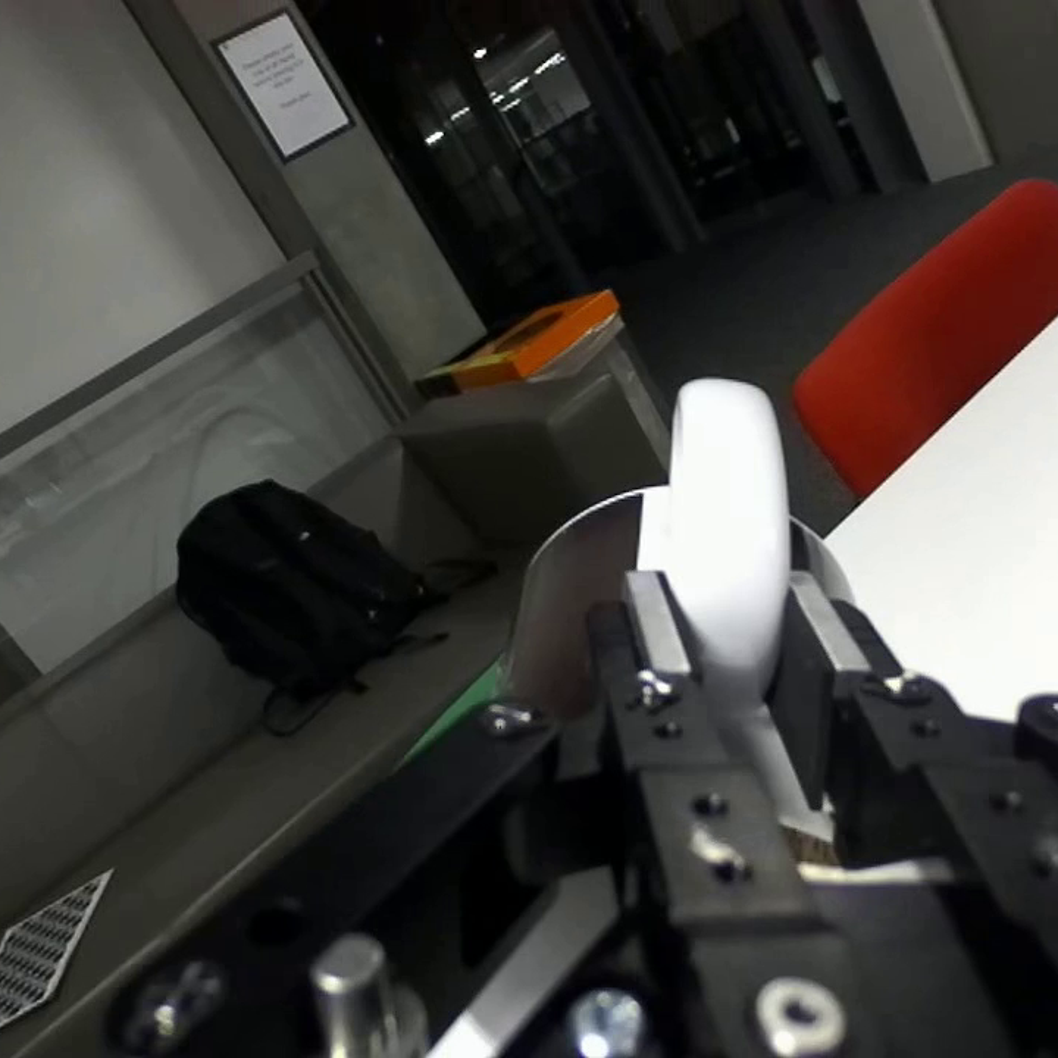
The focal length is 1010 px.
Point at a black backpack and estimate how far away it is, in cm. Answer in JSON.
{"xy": [303, 597], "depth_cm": 185.0}
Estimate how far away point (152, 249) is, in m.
2.53
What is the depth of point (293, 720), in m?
1.79
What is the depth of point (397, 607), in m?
1.90
